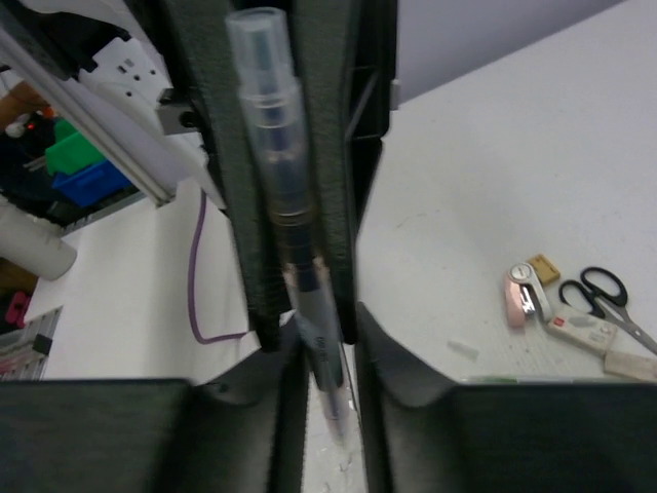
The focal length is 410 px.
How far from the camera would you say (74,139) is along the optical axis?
36.43 inches

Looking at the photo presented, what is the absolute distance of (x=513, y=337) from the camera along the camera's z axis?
1.375ft

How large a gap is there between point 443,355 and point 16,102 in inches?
54.78

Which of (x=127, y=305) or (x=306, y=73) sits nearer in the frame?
(x=306, y=73)

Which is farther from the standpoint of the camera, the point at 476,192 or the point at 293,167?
the point at 476,192

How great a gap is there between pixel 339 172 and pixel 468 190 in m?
0.51

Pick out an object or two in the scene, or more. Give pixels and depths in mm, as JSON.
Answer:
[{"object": "eraser", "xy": [575, 331], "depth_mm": 385}]

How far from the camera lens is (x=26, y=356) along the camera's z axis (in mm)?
675

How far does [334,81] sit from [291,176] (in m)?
0.02

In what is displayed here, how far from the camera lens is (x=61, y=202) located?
1632 mm

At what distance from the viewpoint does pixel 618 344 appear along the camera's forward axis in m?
0.38

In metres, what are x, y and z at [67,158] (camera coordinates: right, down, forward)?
(-0.643, -0.224, 0.953)

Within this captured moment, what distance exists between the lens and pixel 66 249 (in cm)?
80.2

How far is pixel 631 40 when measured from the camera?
0.60 meters

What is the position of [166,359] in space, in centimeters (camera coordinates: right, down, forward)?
(-24.3, 15.3, 57.4)

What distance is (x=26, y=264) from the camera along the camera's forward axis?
2.465 ft

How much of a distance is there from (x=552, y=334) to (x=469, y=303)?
3.54 inches

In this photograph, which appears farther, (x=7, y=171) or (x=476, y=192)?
(x=7, y=171)
